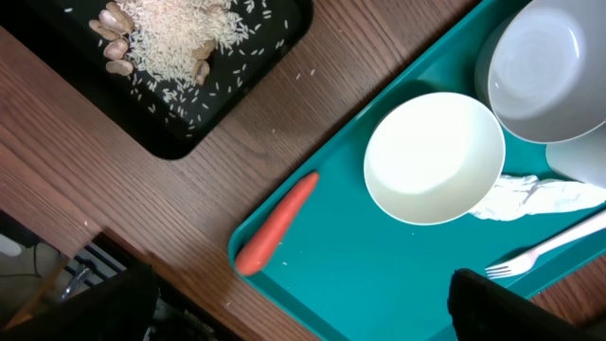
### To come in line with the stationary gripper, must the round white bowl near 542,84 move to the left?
Yep

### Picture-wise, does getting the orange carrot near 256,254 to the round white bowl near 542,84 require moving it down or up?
Up

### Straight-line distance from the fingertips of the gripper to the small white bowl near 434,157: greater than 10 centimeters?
Yep

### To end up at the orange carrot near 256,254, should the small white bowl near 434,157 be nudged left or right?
Left

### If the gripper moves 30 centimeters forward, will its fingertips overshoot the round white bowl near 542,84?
Yep

